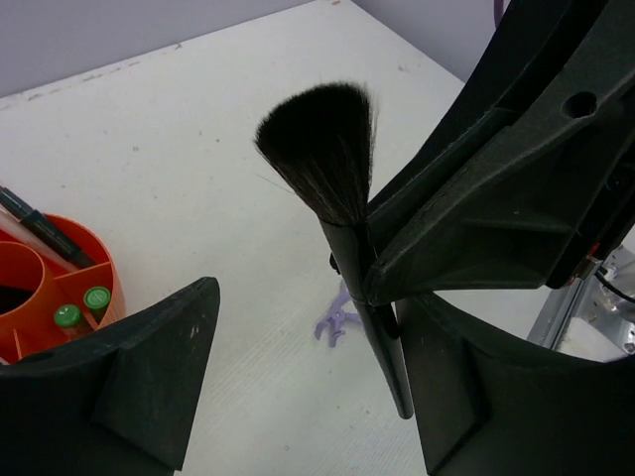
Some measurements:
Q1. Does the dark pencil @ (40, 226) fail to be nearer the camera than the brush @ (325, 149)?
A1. Yes.

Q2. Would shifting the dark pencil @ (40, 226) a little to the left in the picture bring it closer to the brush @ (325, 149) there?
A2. No.

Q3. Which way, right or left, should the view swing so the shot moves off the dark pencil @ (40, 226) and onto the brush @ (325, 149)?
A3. Right.

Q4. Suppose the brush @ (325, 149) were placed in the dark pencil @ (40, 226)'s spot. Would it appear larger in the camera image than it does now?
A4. No.

